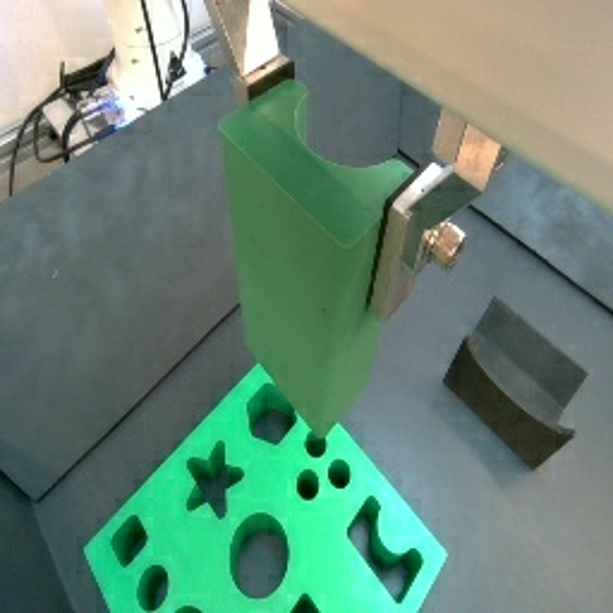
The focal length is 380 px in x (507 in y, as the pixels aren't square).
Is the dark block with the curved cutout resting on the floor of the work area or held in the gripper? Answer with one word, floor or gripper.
Floor

Of the green board @ column 168, row 516 and the spot at pixel column 221, row 346, which one is farther from the camera? Answer in a sentence.
Given the spot at pixel column 221, row 346 and the green board @ column 168, row 516, the farther one from the lens is the spot at pixel column 221, row 346.

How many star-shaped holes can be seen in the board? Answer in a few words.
Just one star-shaped hole

The spot at pixel column 539, row 271: less than 300 millimetres from camera?
No

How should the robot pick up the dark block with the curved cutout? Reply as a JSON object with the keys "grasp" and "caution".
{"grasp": "Close the jaws on two opposite flat sides of the block", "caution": "Free the gripper first, and avoid gripping on the curved face, where the jaws could slip"}

